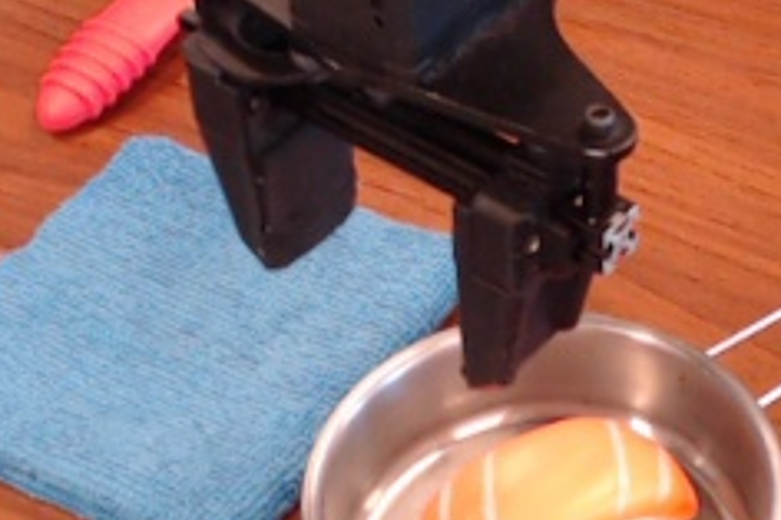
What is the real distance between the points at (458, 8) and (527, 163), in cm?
2.9
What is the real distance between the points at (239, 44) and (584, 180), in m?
0.075
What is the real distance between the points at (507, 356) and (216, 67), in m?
0.074
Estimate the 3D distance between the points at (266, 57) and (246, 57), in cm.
0.4
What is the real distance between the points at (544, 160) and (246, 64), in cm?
6.6
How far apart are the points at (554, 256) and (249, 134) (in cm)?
6.6
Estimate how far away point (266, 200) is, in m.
0.386
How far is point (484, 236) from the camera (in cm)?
34.2
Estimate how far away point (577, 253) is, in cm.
34.4
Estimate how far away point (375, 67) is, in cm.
33.8
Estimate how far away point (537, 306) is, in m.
0.372
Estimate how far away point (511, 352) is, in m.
0.361
